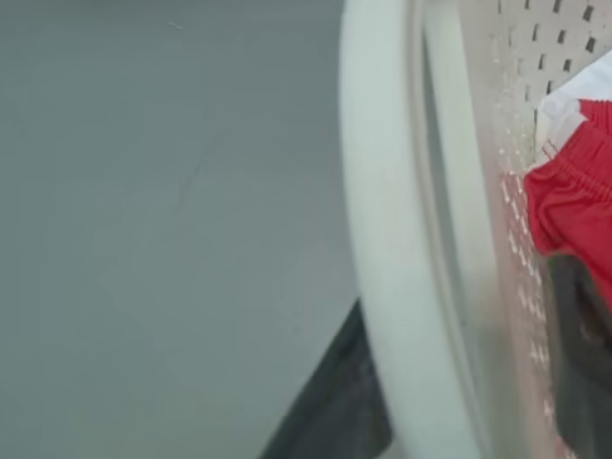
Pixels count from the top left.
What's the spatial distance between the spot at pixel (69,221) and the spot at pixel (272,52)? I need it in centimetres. 10.7
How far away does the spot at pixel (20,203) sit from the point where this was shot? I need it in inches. 11.3
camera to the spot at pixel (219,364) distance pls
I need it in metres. 0.247
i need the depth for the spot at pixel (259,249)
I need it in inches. 9.9
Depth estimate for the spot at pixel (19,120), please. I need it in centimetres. 29.7
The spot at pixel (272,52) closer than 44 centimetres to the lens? Yep.
